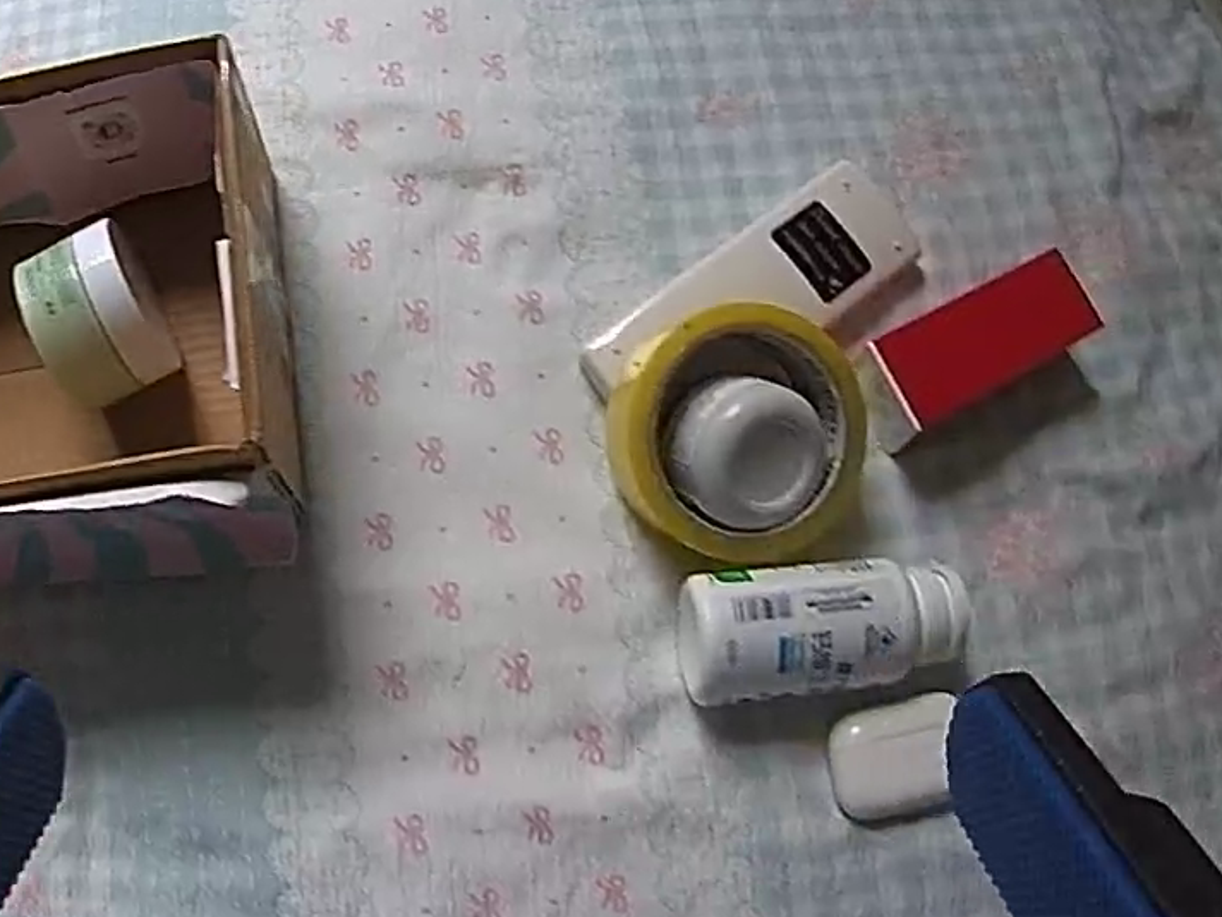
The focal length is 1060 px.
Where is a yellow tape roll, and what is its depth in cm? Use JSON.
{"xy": [737, 443], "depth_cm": 37.8}
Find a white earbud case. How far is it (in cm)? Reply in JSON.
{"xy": [891, 754], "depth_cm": 35.4}
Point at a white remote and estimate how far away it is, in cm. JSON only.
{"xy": [816, 256], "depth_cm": 42.0}
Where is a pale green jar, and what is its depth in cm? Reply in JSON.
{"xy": [86, 313], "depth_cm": 37.4}
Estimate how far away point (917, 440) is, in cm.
39.3
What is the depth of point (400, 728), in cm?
39.5
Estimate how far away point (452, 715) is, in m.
0.394
